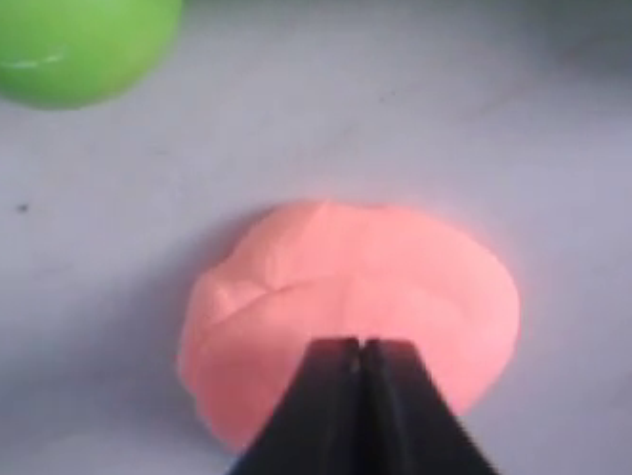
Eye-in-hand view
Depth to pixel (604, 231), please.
140 mm
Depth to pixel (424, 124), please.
134 mm
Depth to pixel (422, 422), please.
95 mm
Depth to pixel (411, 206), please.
141 mm
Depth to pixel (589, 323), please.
148 mm
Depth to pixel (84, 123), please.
139 mm
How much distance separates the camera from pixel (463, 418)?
159 mm
